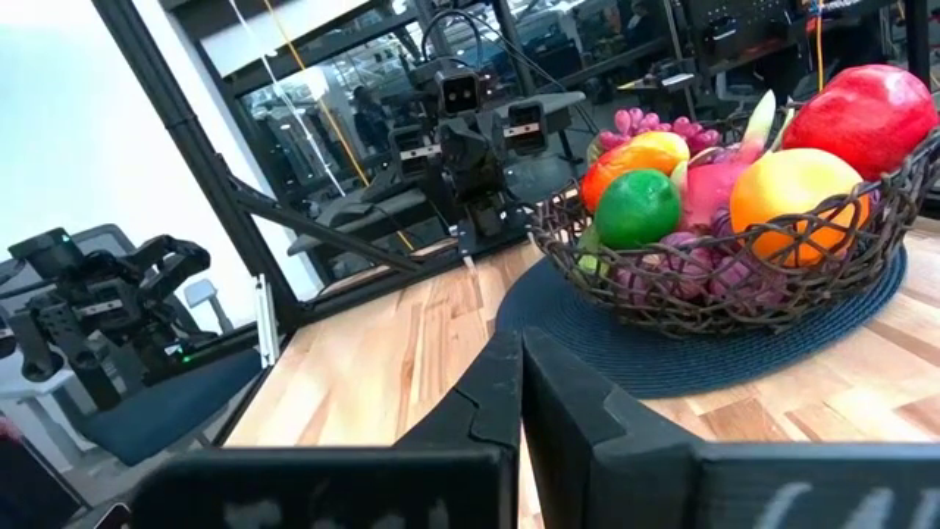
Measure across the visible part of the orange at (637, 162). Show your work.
True span ≈ 10.1 cm
Edges: (582, 190), (684, 140)
Apparent span = √((684 − 582)² + (190 − 140)²) = 114 px
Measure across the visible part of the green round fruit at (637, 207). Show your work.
True span ≈ 6.6 cm
Edges: (595, 220), (678, 196)
Apparent span = √((678 − 595)² + (220 − 196)²) = 86 px
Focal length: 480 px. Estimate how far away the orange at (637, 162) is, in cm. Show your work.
Distance = focal length × true span / apparent span = 480 × 10.1 / 114 = 42.5 cm
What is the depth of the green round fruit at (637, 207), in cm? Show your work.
Distance = focal length × true span / apparent span = 480 × 6.6 / 86 = 36.8 cm
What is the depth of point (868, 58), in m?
2.849
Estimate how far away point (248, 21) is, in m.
3.334
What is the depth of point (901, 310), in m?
0.323
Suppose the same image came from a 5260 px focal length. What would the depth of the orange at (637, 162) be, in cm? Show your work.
Distance = focal length × true span / apparent span = 5260 × 10.1 / 114 = 466.0 cm
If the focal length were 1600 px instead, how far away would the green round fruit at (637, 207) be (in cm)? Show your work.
Distance = focal length × true span / apparent span = 1600 × 6.6 / 86 = 122.8 cm
